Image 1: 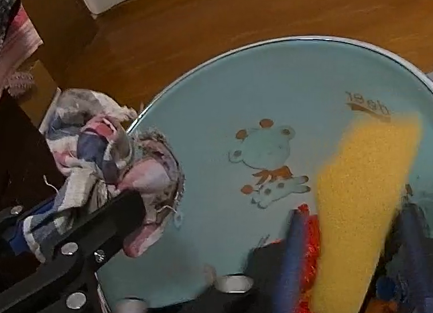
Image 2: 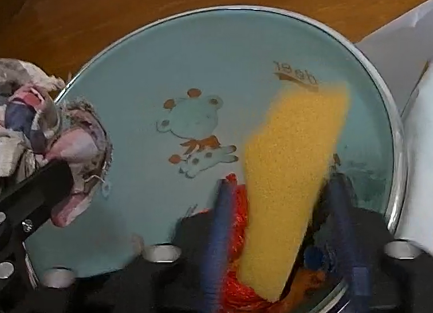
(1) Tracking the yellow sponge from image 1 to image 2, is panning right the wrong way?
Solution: yes
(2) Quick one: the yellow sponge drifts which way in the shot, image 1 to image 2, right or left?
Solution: left
